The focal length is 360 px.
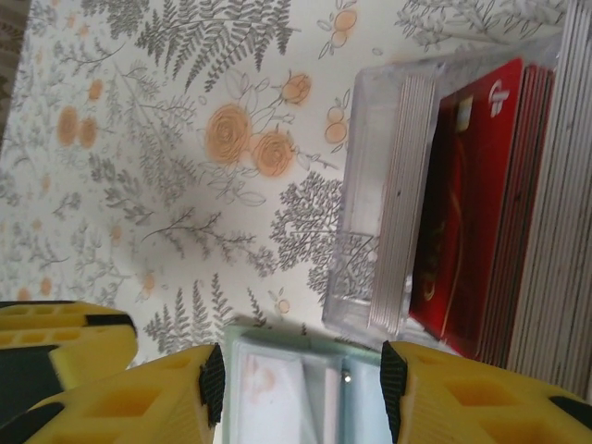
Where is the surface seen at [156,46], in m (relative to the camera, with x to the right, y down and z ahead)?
(-0.111, -0.137, 0.280)

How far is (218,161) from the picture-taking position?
241 millimetres

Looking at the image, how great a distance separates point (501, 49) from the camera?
0.154 meters

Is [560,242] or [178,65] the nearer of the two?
[560,242]

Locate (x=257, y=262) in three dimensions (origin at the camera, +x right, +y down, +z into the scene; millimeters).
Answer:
(-25, 25, 221)

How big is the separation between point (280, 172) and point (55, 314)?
0.138 metres

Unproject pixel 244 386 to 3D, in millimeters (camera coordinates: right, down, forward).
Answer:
(-30, 91, 199)

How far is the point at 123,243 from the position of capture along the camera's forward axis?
296 mm

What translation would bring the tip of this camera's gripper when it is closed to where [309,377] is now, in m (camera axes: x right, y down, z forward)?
(0.004, 0.044, 0.089)

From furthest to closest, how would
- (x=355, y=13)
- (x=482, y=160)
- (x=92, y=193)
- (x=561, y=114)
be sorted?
1. (x=92, y=193)
2. (x=355, y=13)
3. (x=482, y=160)
4. (x=561, y=114)

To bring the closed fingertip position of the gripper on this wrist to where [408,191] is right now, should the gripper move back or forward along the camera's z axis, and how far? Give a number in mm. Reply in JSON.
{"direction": "forward", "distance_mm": 24}

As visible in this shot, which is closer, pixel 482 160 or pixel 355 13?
pixel 482 160

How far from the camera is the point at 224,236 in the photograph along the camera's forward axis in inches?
9.30

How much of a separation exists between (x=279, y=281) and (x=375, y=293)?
9.5cm

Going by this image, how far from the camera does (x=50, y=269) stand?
0.361m

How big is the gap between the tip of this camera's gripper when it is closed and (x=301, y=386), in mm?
103

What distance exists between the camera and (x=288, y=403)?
0.187 metres

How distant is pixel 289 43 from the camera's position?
213 mm

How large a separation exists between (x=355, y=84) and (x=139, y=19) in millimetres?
214

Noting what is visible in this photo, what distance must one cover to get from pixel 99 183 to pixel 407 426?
32.4cm

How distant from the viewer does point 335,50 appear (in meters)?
0.197

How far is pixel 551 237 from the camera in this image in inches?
3.18

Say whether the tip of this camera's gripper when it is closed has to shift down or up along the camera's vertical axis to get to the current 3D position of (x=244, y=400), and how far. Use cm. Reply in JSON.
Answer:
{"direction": "down", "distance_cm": 6.3}

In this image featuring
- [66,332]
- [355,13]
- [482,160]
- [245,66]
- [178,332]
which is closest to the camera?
[482,160]

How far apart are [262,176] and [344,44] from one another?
87 millimetres

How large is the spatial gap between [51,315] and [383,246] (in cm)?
16.1

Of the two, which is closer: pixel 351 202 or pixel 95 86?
pixel 351 202
